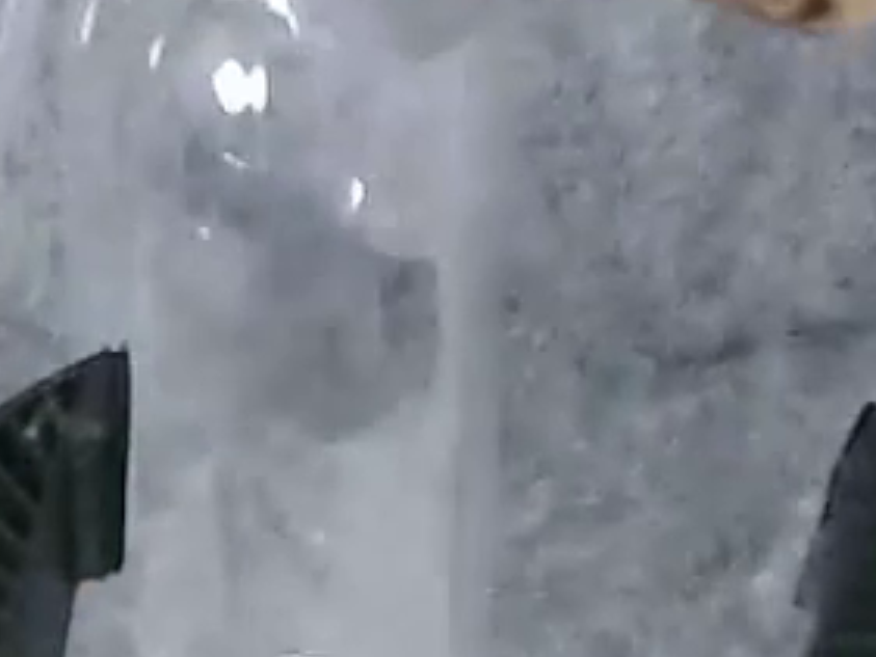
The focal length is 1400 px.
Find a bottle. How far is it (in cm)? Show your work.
Location: (282, 138)
Edge pixels: (73, 297), (494, 297)
Span in the image = 494 − 73 = 421 px
True span ≈ 4.8 cm
Distance from the camera = focal length × true span / span in the image = 1400 × 4.8 / 421 = 16.0 cm
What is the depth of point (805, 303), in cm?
16.7
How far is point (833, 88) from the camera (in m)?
0.161
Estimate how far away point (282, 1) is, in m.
0.148
